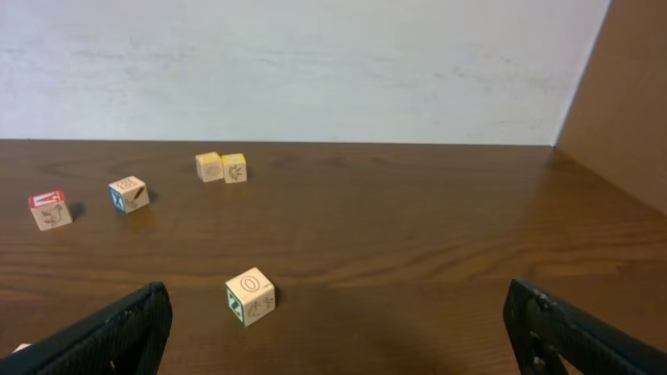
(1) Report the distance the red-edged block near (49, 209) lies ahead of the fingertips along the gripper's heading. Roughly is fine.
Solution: Projected onto the approach axis, the distance from the fingertips to the red-edged block near (49, 209) comes to 10 in.
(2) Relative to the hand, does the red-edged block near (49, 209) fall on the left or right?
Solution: Relative to my fingers, the red-edged block near (49, 209) is on my left.
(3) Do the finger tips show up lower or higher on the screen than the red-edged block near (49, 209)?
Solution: The finger tips are lower in the photo.
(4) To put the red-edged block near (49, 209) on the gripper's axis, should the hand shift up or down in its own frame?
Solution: In the gripper's own frame, pointing straight at the red-edged block near (49, 209) requires the gripper to move down.
